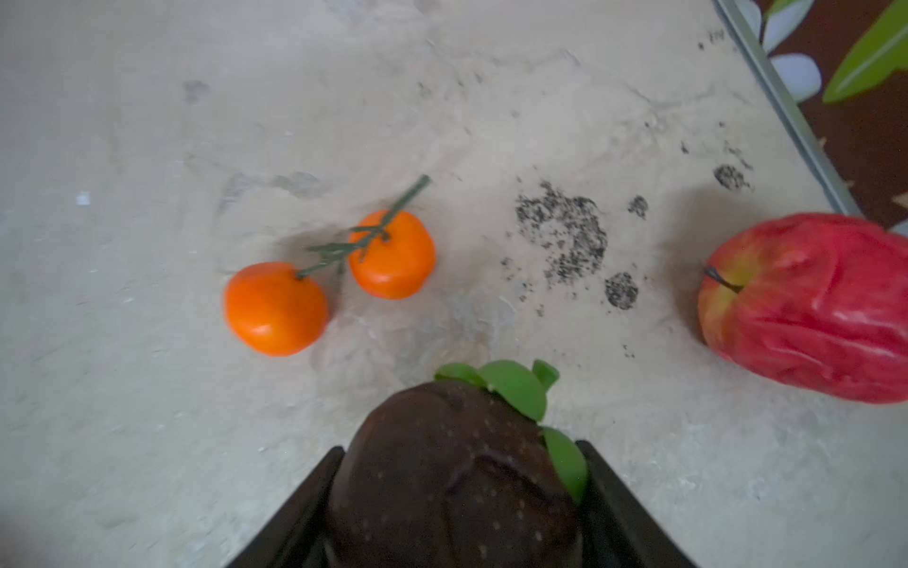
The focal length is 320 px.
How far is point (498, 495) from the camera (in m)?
0.061
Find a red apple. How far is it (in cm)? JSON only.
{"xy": [805, 314], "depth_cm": 11.9}
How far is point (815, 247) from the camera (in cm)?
12.0
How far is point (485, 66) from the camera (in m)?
0.203
